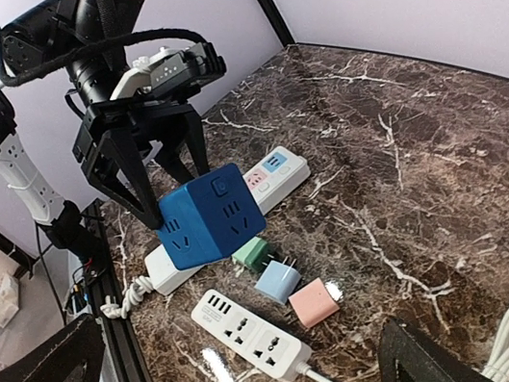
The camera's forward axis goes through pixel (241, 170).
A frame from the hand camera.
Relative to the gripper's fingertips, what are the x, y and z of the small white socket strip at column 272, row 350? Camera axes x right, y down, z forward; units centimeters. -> (3.3, 13.7, 21.8)
